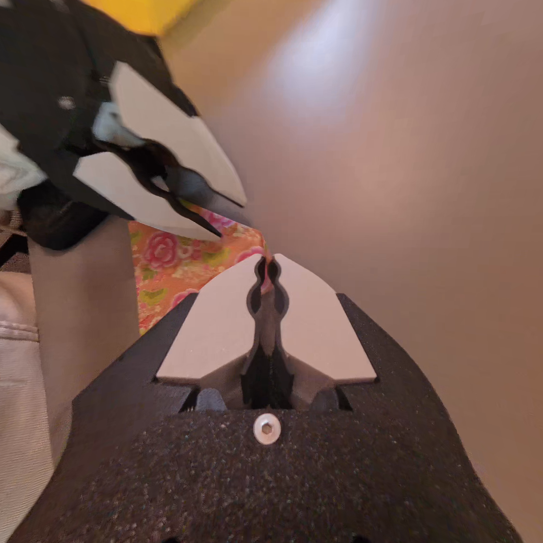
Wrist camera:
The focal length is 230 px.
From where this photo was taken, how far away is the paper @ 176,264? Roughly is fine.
approximately 7 inches

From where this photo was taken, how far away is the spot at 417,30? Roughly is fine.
approximately 7 inches

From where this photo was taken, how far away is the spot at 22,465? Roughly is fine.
approximately 7 inches

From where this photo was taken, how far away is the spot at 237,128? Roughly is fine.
approximately 8 inches

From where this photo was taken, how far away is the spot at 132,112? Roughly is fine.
approximately 5 inches

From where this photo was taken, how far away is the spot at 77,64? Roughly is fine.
approximately 5 inches

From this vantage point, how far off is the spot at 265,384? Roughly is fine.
approximately 6 inches

